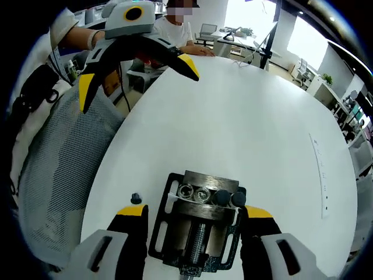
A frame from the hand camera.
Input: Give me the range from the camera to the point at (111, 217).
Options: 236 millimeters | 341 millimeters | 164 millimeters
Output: 164 millimeters
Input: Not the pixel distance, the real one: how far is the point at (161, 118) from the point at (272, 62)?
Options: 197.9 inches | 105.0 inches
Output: 197.9 inches
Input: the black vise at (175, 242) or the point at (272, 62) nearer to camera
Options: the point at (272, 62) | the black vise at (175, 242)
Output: the black vise at (175, 242)
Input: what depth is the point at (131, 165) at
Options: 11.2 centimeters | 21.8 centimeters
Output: 21.8 centimeters
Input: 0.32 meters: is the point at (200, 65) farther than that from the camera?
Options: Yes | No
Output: Yes
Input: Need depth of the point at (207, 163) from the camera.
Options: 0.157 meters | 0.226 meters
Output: 0.226 meters
